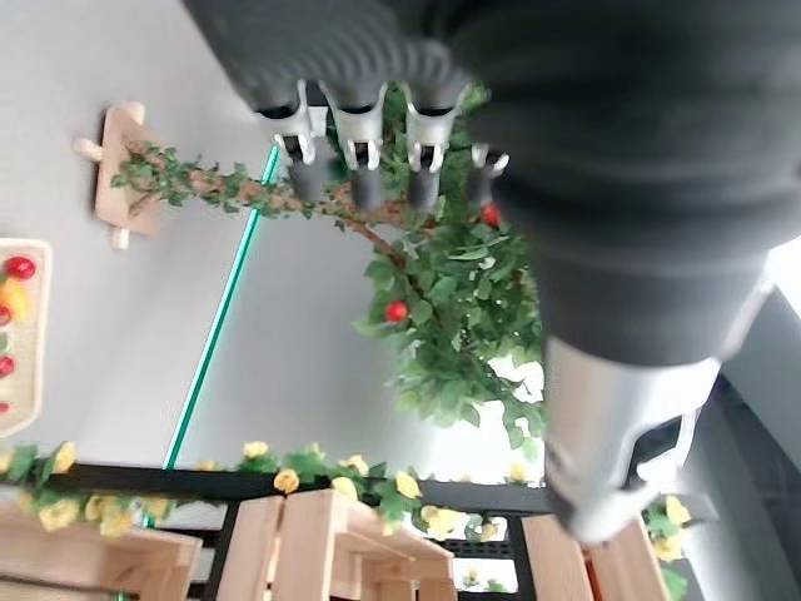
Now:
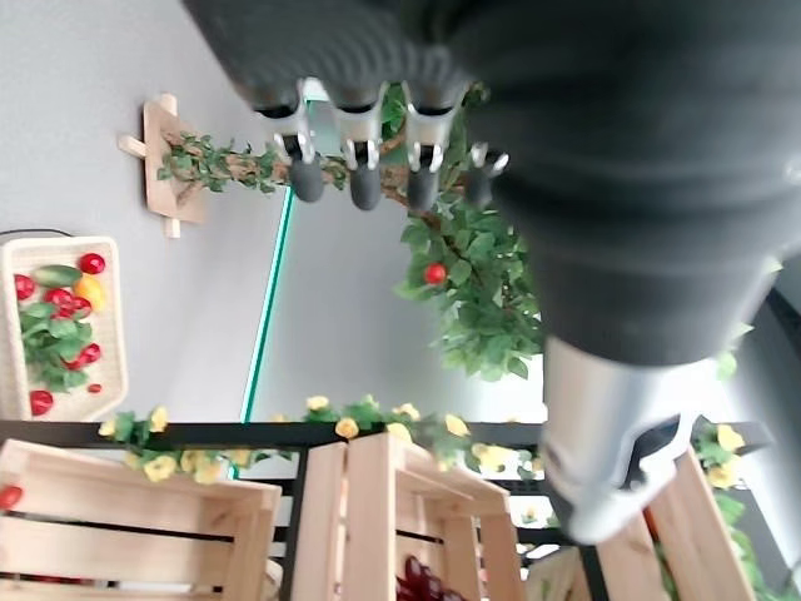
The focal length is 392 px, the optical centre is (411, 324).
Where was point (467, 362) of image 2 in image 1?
[421, 405]
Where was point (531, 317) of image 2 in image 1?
[485, 363]
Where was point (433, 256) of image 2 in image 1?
[396, 293]
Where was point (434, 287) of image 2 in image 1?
[394, 325]
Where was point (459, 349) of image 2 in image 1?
[414, 391]
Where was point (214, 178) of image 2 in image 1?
[174, 191]
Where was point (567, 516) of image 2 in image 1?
on the gripper
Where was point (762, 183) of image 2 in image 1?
on the gripper
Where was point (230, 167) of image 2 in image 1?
[193, 182]
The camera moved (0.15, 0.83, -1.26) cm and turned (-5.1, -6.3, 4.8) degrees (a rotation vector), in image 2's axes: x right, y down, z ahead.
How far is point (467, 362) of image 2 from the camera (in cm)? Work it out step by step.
Match in image 1: (421, 405)
Lens distortion: small
With the camera's turn undone = (421, 405) rotated by (5.1, 6.3, -4.8) degrees = (469, 367)
Parallax in y = 367 - 362 = 5 px, too small to triangulate
Estimated depth ≈ 64.2 cm
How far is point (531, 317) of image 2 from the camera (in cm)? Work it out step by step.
Match in image 1: (485, 363)
Lens distortion: small
With the camera's turn undone = (485, 363) rotated by (5.1, 6.3, -4.8) degrees = (532, 320)
Parallax in y = 320 - 317 = 3 px, too small to triangulate
Estimated depth ≈ 66.5 cm
